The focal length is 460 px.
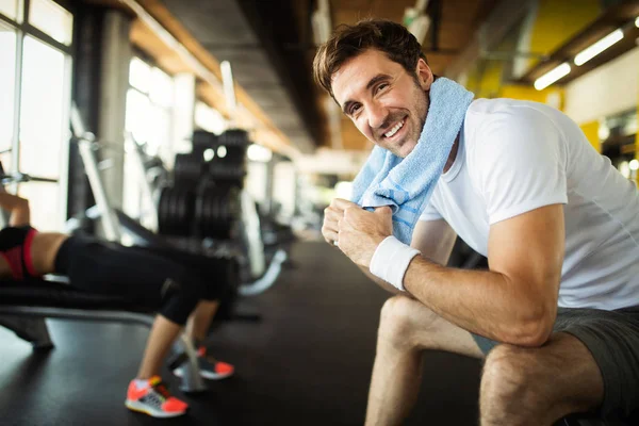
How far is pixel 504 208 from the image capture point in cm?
65

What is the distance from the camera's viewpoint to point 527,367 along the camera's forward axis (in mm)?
605

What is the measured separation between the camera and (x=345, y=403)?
1.50 metres

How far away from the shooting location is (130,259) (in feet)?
4.88

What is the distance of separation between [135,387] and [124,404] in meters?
0.07

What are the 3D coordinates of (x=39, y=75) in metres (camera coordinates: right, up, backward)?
(-0.92, 0.45, -1.52)

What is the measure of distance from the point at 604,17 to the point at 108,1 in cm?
392

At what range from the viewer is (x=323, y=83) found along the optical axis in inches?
39.8

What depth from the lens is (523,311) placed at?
61cm

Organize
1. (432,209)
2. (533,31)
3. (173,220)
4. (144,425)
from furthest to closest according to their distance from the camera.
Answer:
1. (533,31)
2. (173,220)
3. (144,425)
4. (432,209)

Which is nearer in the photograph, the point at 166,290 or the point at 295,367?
the point at 166,290

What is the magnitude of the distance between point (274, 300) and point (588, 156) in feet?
8.50

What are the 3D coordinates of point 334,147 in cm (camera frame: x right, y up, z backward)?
(47, 199, -1408)

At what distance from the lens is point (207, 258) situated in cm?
182

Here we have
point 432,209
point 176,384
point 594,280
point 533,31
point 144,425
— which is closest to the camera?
point 594,280

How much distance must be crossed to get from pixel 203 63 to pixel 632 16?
14.7ft

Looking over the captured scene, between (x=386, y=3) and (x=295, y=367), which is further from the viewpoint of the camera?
(x=386, y=3)

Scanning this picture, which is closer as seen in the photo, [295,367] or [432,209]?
[432,209]

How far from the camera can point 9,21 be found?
127cm

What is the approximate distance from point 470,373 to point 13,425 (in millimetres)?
1530

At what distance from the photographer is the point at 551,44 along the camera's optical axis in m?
4.10

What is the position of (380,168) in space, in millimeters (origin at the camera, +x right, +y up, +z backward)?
(128, 92, -969)

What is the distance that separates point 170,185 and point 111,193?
1.47 meters
